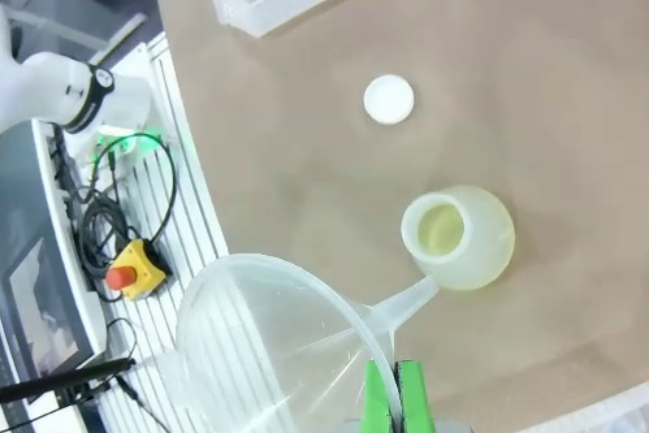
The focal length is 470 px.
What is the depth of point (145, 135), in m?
0.749
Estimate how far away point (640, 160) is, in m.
0.416
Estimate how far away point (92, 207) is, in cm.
77.9
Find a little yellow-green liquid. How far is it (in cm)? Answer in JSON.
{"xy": [441, 225], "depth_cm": 32.0}
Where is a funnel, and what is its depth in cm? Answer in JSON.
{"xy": [276, 349], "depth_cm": 17.1}
